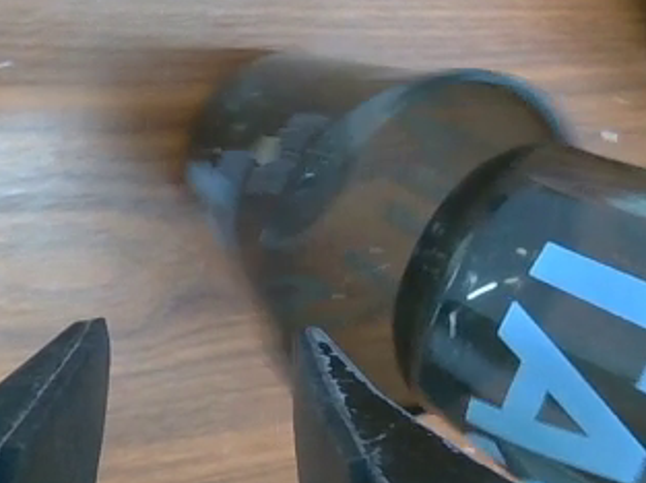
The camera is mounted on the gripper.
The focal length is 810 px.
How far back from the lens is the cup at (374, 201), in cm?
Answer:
17.3 cm
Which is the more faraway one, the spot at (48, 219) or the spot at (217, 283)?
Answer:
the spot at (217, 283)
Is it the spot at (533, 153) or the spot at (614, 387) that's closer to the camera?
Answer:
the spot at (614, 387)
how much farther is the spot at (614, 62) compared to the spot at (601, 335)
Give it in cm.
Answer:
18.9 cm
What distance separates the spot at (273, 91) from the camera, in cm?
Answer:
22.4 cm
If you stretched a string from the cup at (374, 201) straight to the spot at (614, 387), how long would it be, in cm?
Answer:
6.0 cm
